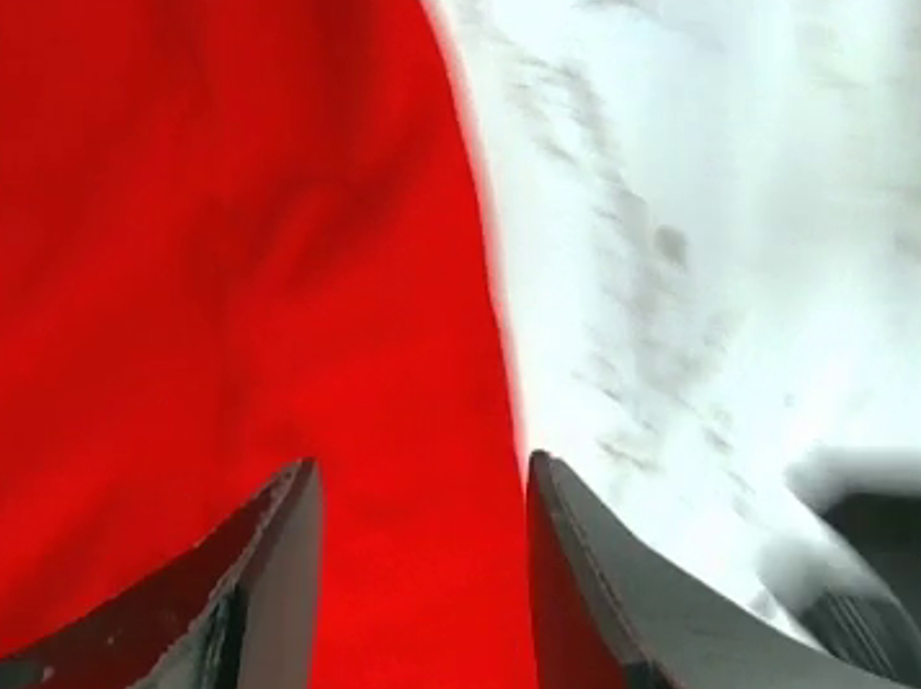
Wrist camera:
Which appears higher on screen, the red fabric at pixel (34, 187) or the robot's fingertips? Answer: the red fabric at pixel (34, 187)
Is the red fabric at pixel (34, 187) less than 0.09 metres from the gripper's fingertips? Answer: no
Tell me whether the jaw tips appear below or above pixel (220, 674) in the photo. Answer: above
